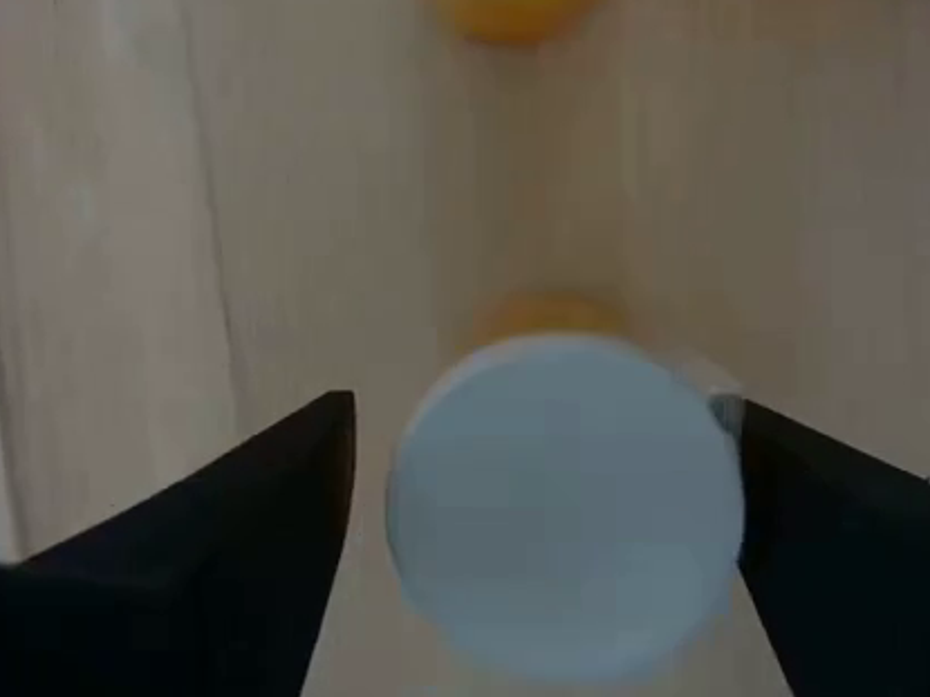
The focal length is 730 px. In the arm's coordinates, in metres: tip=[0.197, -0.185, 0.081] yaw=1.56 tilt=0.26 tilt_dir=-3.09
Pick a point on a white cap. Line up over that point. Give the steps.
White cap: pixel (565, 480)
Spot straight below the gripper: (544, 433)
Error right in the image ≈ 0.001 m
Error up in the image ≈ 0.000 m
Image right, in the arm's axes = (cos(yaw), sin(yaw)) = (cos(1.56), sin(1.56)) = (0.011, 1.000)
Image up, in the arm's axes = (-sin(yaw), cos(yaw)) = (-1.000, 0.011)
Move = error right × image right + error up × image up = 0.001 × (0.011, 1.000) + 0.000 × (-1.000, 0.011) = (0.000, 0.001) m
Goal = tip + move = (0.197, -0.185) + (0.000, 0.001) = (0.197, -0.184) m
Distance to move = √(0.000² + 0.001²) = 0.001 m
Lined up already (within 0.02 m)? 0.001 < 0.02, so yes
